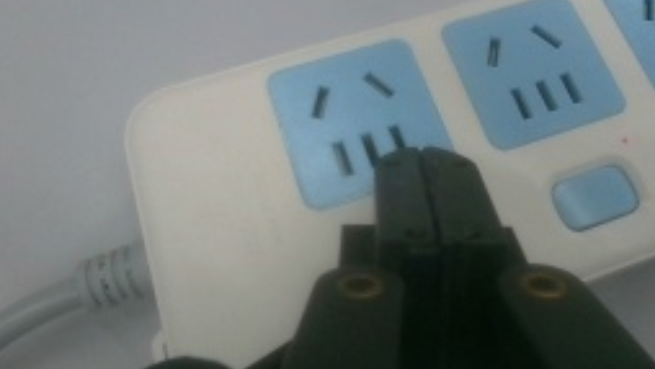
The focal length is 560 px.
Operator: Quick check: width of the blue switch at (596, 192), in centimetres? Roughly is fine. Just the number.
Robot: 1
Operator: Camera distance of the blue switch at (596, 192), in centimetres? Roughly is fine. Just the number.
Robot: 12
